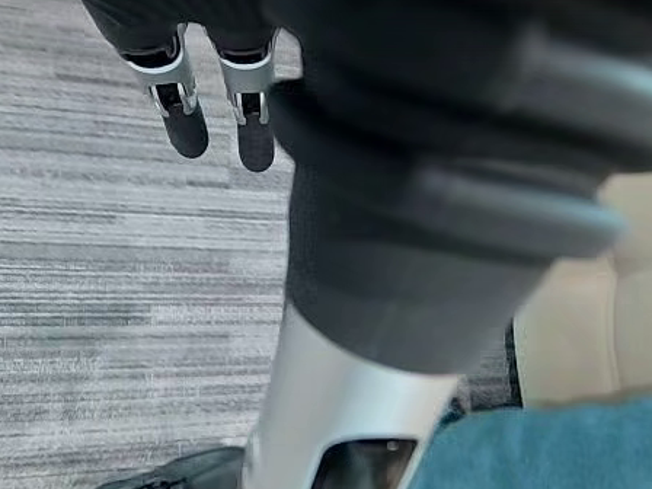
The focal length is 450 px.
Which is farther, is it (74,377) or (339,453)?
(74,377)

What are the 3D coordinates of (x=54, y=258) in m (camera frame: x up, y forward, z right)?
(-0.017, 0.532, -0.334)

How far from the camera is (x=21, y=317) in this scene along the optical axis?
50.4 centimetres

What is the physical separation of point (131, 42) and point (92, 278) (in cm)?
49.2

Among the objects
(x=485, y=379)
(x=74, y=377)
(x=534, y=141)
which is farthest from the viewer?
(x=485, y=379)

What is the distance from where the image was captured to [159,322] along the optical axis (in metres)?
0.554

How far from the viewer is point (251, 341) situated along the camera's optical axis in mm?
588

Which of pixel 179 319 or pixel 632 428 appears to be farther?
pixel 179 319

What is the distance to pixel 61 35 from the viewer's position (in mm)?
604

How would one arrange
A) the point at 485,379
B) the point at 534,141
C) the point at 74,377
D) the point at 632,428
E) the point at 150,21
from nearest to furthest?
the point at 534,141
the point at 150,21
the point at 632,428
the point at 74,377
the point at 485,379

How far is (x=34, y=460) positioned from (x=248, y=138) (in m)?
0.497

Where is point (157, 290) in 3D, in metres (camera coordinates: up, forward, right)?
(-0.059, 0.563, -0.215)

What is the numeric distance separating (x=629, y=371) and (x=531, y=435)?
0.465 feet

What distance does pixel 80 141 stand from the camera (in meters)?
0.577

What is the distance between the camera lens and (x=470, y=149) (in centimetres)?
5.5

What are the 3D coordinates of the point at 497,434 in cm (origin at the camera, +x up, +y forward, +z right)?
(-18.3, 45.0, 16.2)

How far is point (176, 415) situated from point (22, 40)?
0.533 metres

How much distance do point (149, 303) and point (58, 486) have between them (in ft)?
0.736

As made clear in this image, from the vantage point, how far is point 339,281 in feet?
0.207

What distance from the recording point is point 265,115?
0.178 meters

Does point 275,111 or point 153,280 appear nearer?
point 275,111

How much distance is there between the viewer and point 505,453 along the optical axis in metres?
0.426

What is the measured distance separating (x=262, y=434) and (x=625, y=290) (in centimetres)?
55.1
